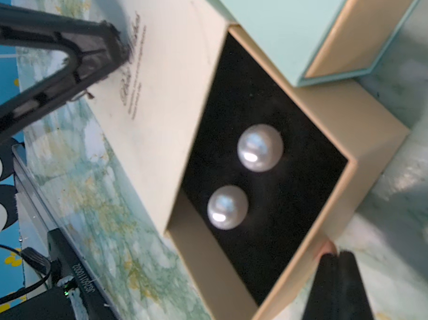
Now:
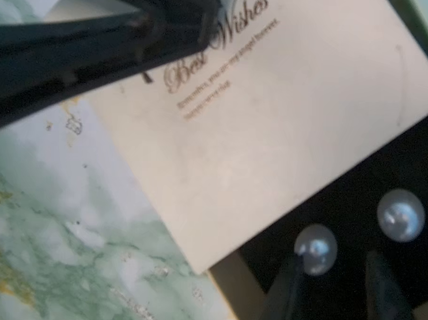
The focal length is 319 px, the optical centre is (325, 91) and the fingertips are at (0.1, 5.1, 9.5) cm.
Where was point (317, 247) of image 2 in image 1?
[223, 204]
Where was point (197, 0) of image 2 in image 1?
[93, 32]
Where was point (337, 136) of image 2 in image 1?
[185, 92]
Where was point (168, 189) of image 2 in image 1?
[137, 175]
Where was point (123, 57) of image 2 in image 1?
[63, 83]
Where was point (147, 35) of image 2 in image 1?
[70, 65]
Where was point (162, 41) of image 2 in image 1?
[81, 66]
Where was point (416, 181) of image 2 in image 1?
[259, 108]
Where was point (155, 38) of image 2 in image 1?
[74, 66]
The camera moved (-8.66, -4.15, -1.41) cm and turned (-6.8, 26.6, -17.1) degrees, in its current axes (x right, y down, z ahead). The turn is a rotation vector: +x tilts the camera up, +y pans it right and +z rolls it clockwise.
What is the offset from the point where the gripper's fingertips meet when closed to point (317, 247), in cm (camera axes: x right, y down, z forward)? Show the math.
Match in image 1: (223, 204)
Lens distortion: small
With the camera's turn undone = (223, 204) rotated by (6.8, -26.6, 17.1) degrees = (-14, 122)
Disparity in x = -14 - 317 = -331 px
Pixels from centre = -14 - 325 = -339 px
Depth = (focal length * move right - pixels from centre * move ahead) / disparity = (319 * (-8.66) - (-339) * (-1.41)) / (-331) = (-2762.54 - 477.99) / (-331) = -3240.53 / (-331) = 9.8 cm
Right of the camera ≈ -0.2 cm
Down from the camera ≈ 4.5 cm
From the fingertips = (right, down, depth) - fingertips = (-0.2, 4.5, 9.8) - (0.1, 5.1, 9.5) = (-0.3, -0.6, 0.3) cm
Would the fingertips close on that exact spot? yes
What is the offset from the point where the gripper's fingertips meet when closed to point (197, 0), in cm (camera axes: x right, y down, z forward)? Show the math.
Match in image 1: (93, 32)
Lens distortion: small
With the camera's turn undone = (93, 32) rotated by (6.8, -26.6, 17.1) degrees = (-249, -225)
Disparity in x = -249 - 197 = -446 px
Pixels from centre = -249 - 325 = -574 px
Depth = (focal length * move right - pixels from centre * move ahead) / disparity = (319 * (-8.66) - (-574) * (-1.41)) / (-446) = (-2762.54 - 809.34) / (-446) = -3571.88 / (-446) = 8.0 cm
Right of the camera = (x - centre x) * depth / focal length = (197 - 325) * 8.0 / 319 = -3.2 cm
Down from the camera = (y - centre y) * depth / focal length = (0 - 91) * 8.0 / 319 = -2.3 cm
From the fingertips = (right, down, depth) - fingertips = (-3.2, -2.3, 8.0) - (0.1, 5.1, 9.5) = (-3.3, -7.4, -1.5) cm
Would the fingertips close on that exact spot? no
